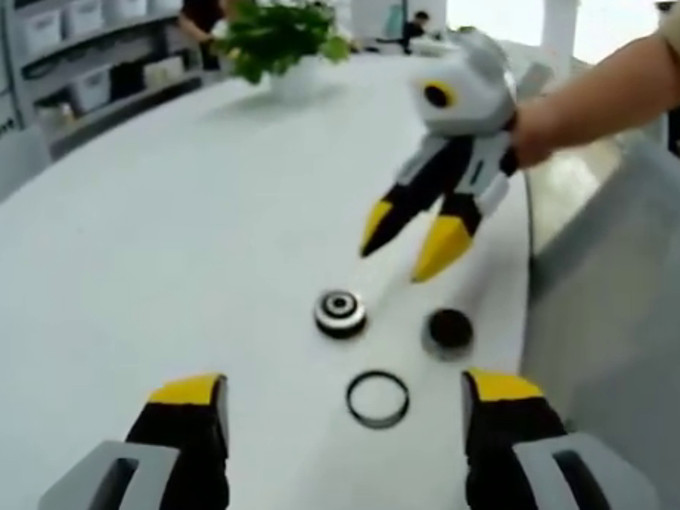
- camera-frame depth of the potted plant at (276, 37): 0.617 meters
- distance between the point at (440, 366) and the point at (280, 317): 0.140 meters
